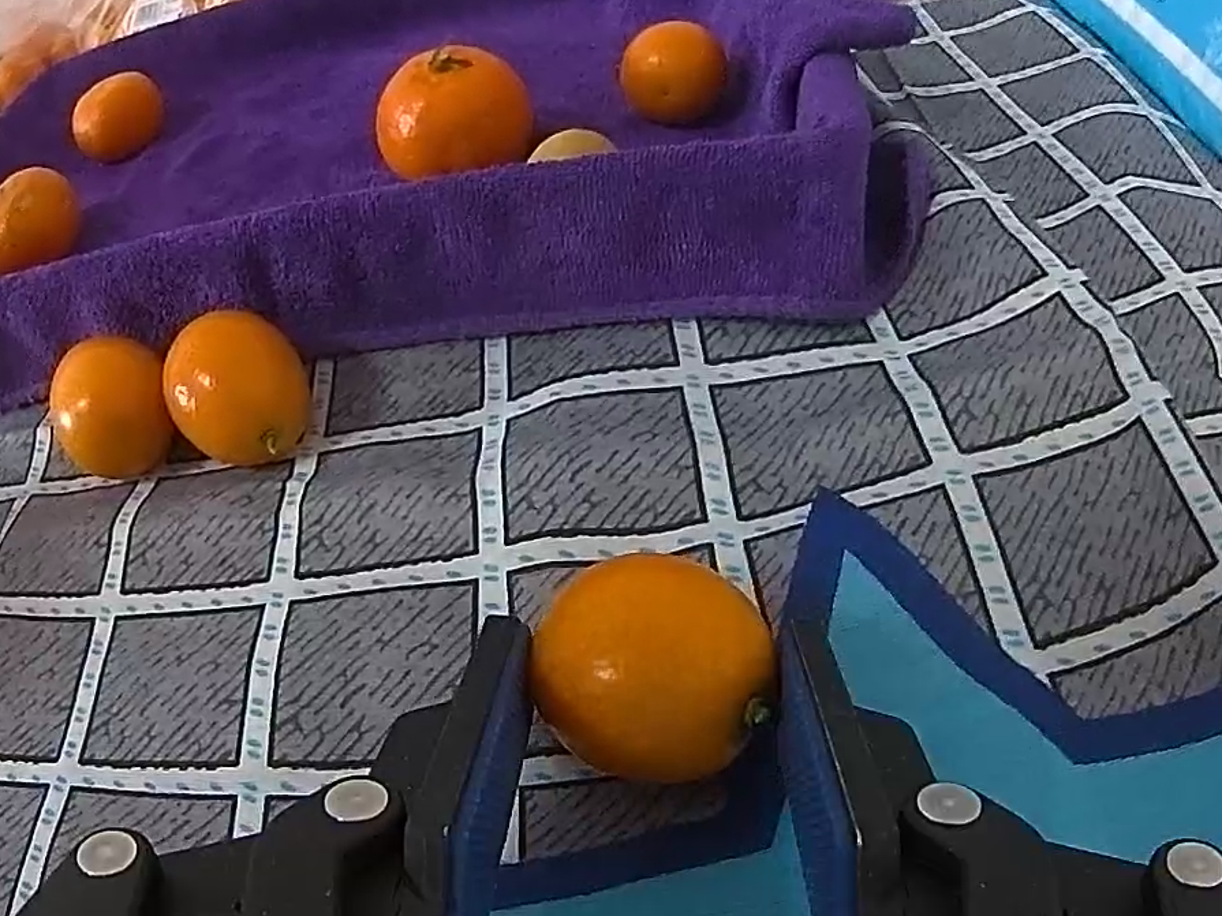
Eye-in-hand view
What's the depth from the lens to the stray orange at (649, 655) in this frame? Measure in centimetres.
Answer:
10.2 centimetres
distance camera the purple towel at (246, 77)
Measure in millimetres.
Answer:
308 millimetres
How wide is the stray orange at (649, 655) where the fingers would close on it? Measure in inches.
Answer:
1.2 inches
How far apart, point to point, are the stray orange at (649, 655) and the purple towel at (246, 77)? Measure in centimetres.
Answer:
32.4 centimetres
